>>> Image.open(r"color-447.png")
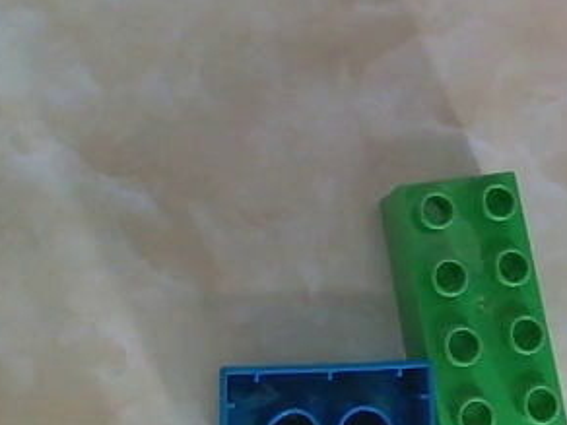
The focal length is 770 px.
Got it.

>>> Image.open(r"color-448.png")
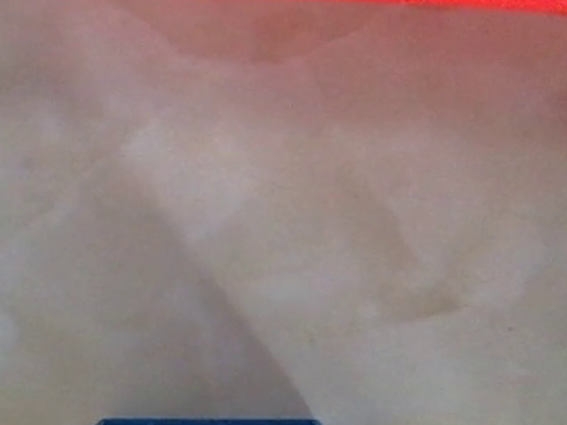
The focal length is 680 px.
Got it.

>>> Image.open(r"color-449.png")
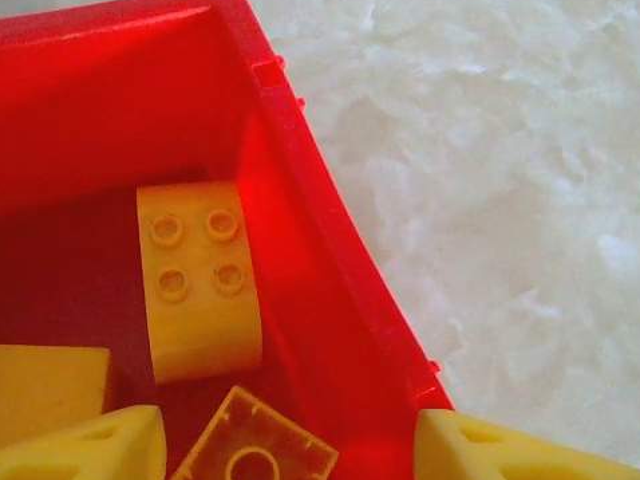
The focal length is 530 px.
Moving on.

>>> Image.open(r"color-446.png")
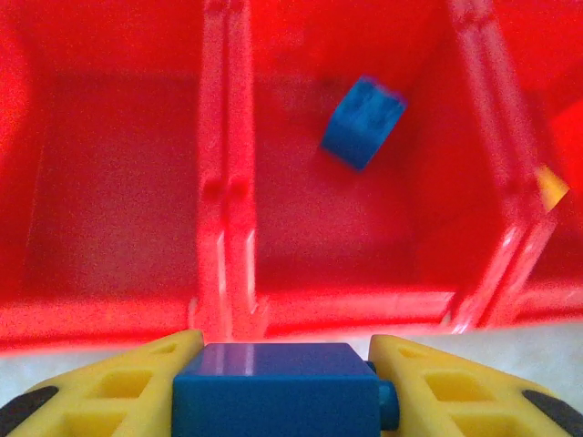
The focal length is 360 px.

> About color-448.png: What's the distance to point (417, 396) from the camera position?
Around 9.6 cm.
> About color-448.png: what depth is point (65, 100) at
About 9.9 cm from the camera.
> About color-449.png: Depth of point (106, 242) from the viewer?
Depth: 18.4 cm.
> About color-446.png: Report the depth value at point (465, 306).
About 16.8 cm from the camera.
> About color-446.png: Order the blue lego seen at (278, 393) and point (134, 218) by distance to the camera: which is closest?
That would be the blue lego seen at (278, 393).
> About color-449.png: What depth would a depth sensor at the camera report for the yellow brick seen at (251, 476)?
The yellow brick seen at (251, 476) sits about 13.0 cm away.
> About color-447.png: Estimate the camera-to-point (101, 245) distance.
About 19.5 cm.
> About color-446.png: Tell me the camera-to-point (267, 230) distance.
Point (267, 230) sits about 20.9 cm away.
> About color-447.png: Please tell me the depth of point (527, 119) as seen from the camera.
It's 21.3 cm away.
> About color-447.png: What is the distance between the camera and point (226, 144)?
20.3 cm or so.
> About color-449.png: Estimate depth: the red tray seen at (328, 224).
Estimated at 12.3 cm.
